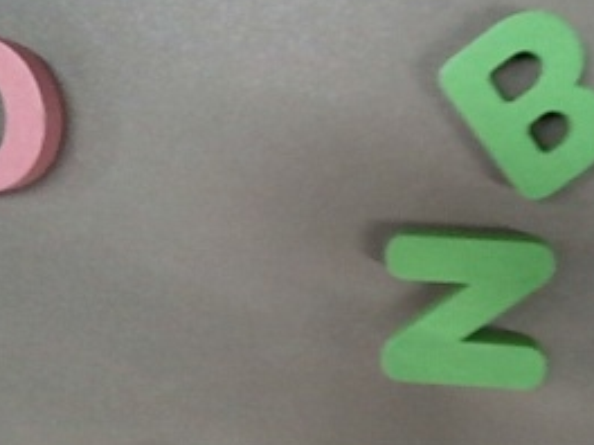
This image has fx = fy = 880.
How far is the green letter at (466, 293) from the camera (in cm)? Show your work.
Real size ≈ 3.0 cm
Endpoints: (461, 385), (471, 233)
Size in the image = √((471 − 461)² + (385 − 233)²) = 152 px
Distance = focal length × real size ÷ size in the image = 880 × 3.0 ÷ 152 = 17.4 cm
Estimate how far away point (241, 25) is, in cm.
16.7
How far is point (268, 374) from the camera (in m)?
0.18
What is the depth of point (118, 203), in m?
0.17
